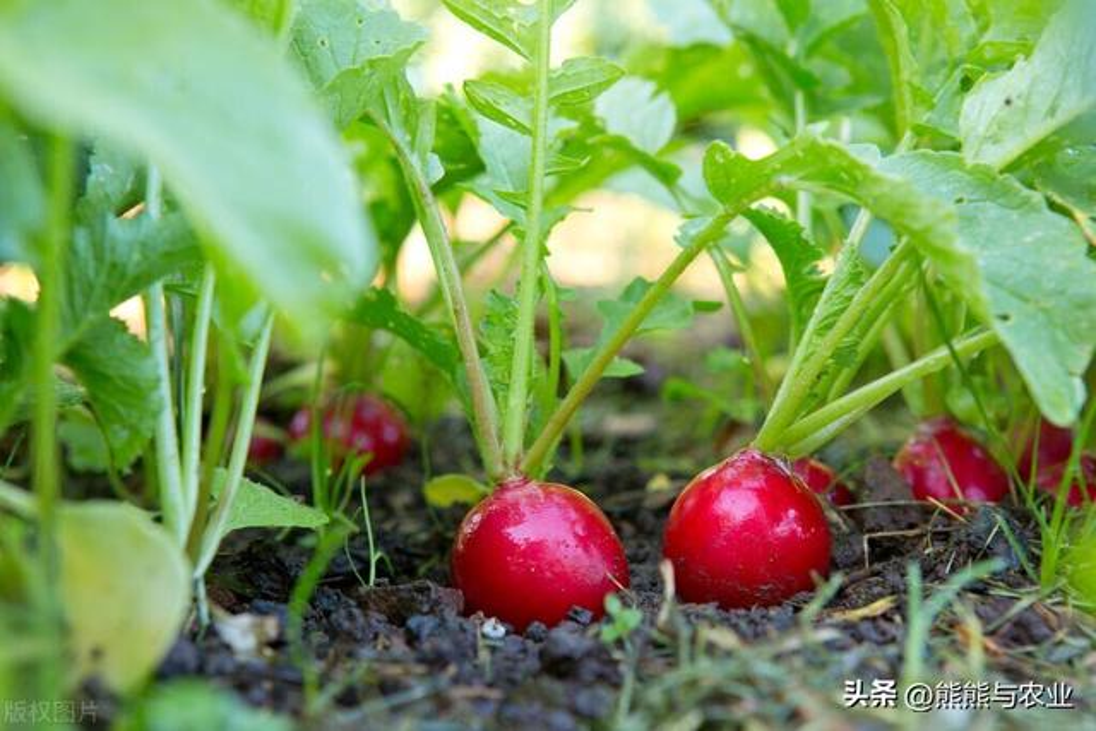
Is the red radish near 536,553 more than 1 centimeter in width? (yes/no)
yes
